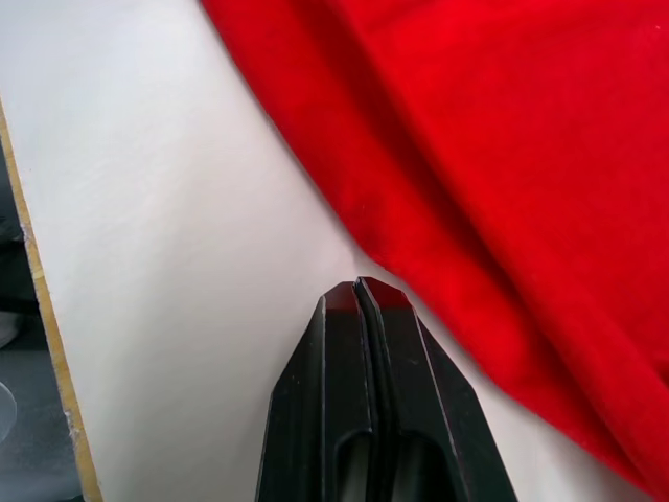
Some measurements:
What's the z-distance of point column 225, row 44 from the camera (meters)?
Roughly 0.155 m
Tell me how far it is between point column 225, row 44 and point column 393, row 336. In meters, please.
Roughly 0.137 m
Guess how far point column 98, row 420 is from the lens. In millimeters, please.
Roughly 90 mm
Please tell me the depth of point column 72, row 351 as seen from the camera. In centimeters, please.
Roughly 10.2 cm
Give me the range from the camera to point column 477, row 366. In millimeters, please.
Roughly 105 mm
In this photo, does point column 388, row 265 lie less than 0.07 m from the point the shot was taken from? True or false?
False
